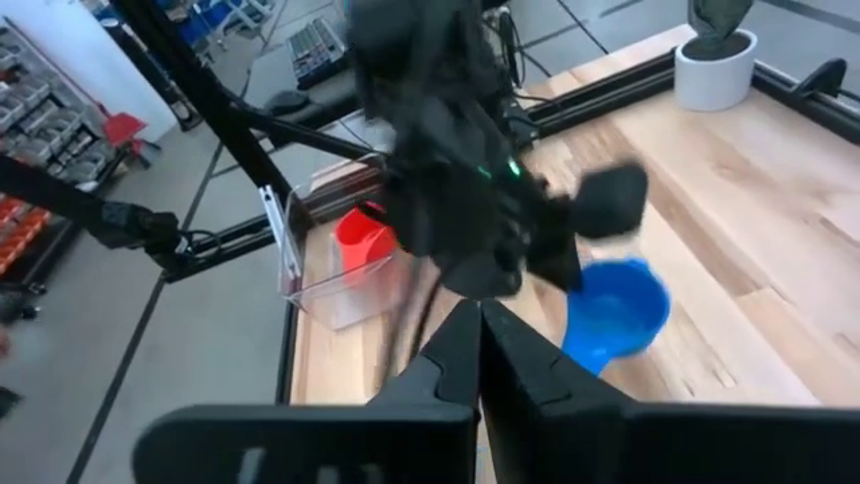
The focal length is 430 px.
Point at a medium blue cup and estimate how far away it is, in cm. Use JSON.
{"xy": [620, 309], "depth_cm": 36.9}
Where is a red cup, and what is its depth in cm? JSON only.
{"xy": [366, 237], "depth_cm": 61.1}
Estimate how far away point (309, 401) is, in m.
0.52
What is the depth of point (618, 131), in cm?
66.1
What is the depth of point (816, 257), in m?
0.42
